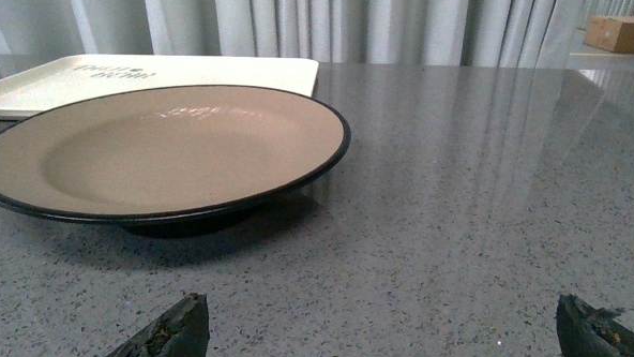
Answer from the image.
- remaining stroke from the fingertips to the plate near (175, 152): 213mm.
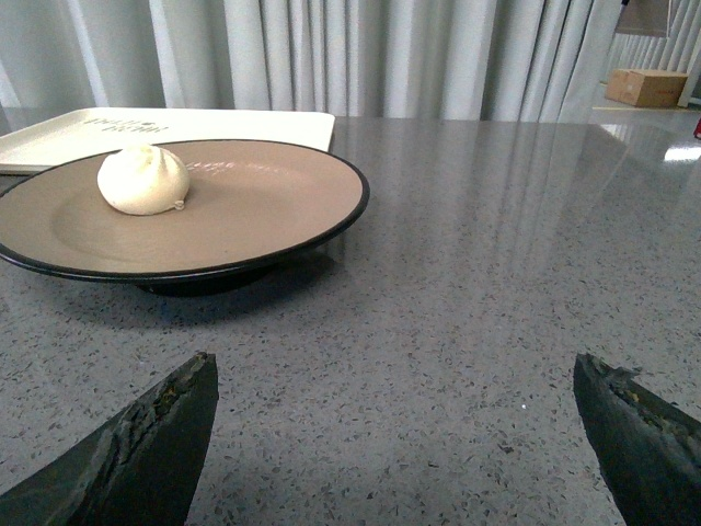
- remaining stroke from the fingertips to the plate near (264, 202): 225mm.
